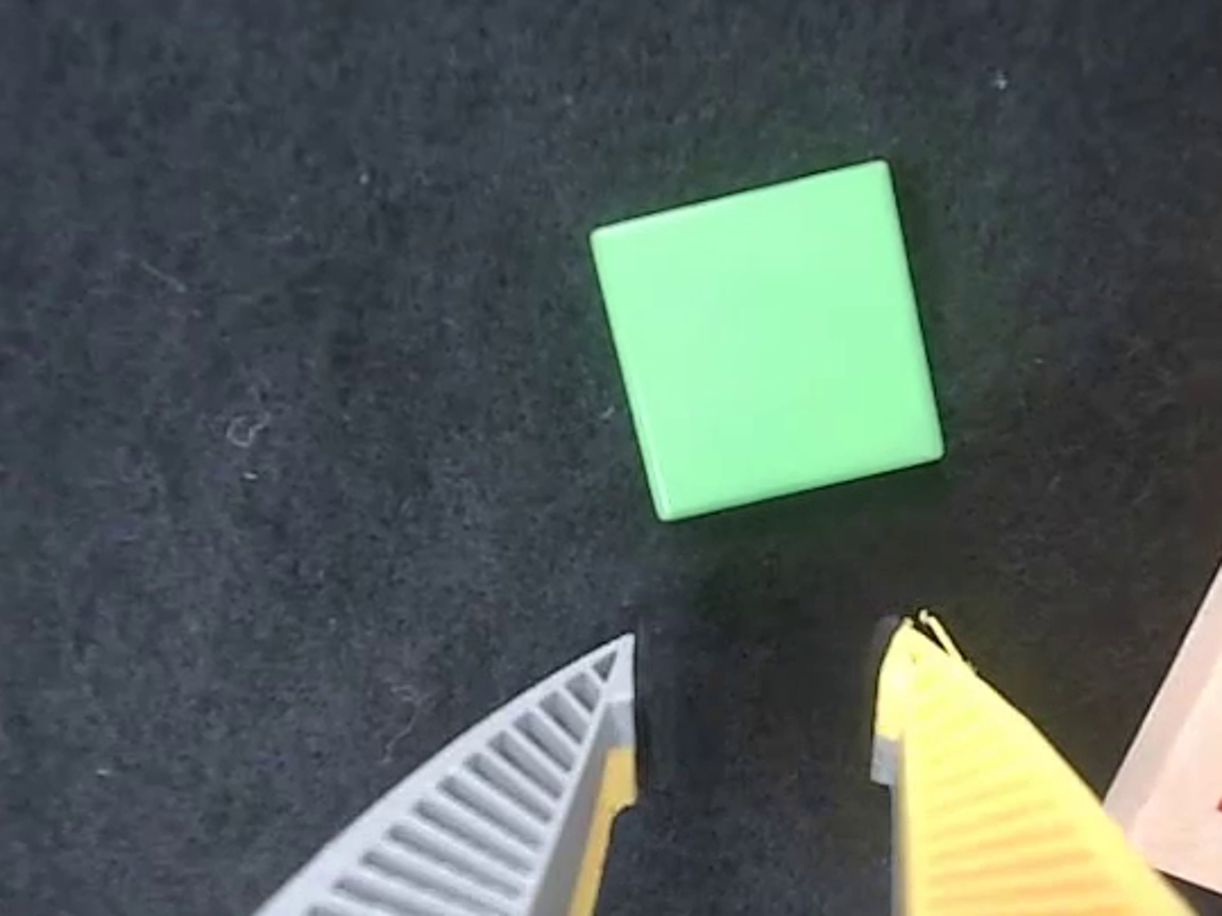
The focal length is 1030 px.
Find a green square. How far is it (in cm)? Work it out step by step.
Position in the image: (767, 338)
Endpoints: (621, 376), (918, 308)
Apparent span = √((918 − 621)² + (376 − 308)²) = 305 px
Actual span ≈ 3.5 cm
Depth = focal length × actual span / apparent span = 1030 × 3.5 / 305 = 11.8 cm
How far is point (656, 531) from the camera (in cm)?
13.4
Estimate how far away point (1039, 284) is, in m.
0.128
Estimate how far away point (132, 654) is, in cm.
13.7
